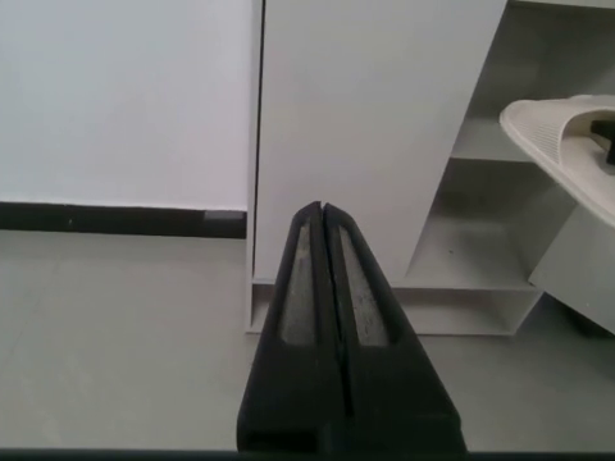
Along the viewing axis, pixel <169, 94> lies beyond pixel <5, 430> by 0.166 meters.
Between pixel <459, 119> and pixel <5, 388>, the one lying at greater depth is pixel <5, 388>.
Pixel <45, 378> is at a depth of 0.657 meters.
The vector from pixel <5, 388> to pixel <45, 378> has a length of 0.059 meters.
